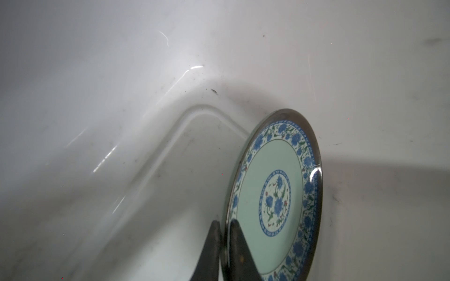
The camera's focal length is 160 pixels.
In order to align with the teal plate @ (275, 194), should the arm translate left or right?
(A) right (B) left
A

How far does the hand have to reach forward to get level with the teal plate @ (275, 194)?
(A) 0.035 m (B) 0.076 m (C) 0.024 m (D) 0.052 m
D

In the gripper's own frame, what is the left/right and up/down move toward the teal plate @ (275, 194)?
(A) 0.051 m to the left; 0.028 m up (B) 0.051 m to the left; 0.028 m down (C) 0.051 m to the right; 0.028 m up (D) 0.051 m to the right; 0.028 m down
D

